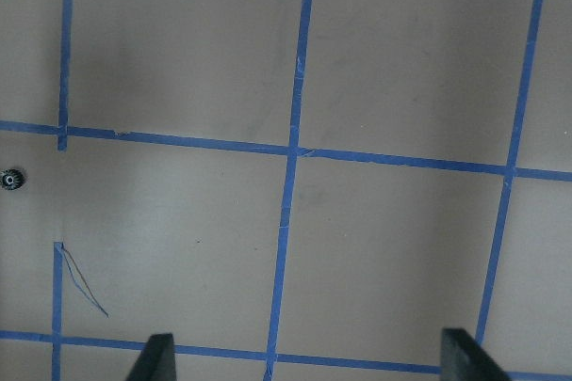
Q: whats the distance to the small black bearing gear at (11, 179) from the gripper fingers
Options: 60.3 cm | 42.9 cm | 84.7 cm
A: 42.9 cm
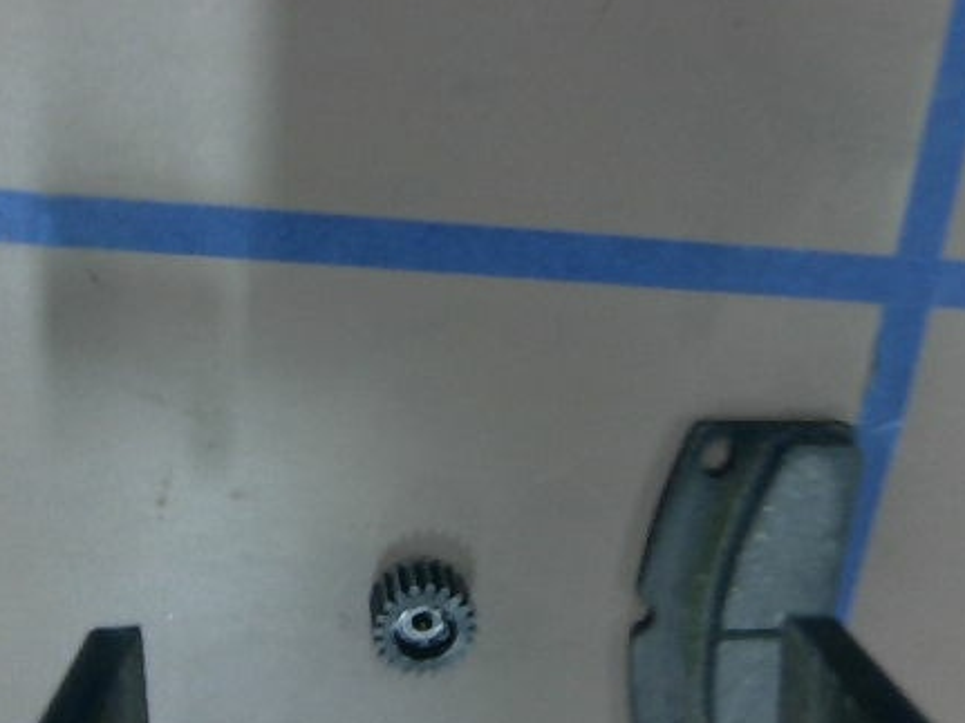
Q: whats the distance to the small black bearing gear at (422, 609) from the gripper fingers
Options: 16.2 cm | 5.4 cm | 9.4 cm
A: 5.4 cm
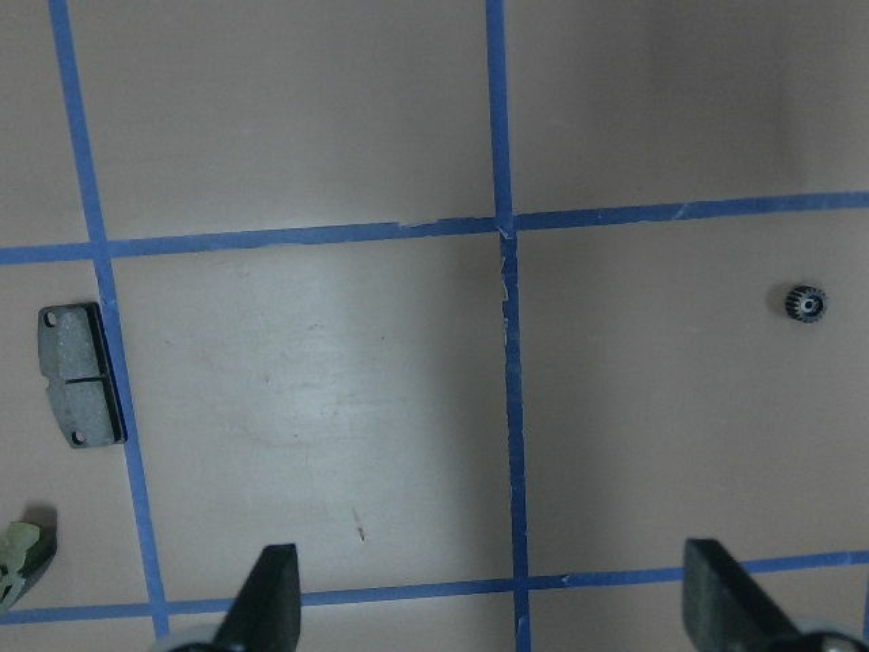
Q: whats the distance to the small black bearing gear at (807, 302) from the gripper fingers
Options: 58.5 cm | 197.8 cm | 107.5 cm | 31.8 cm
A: 31.8 cm
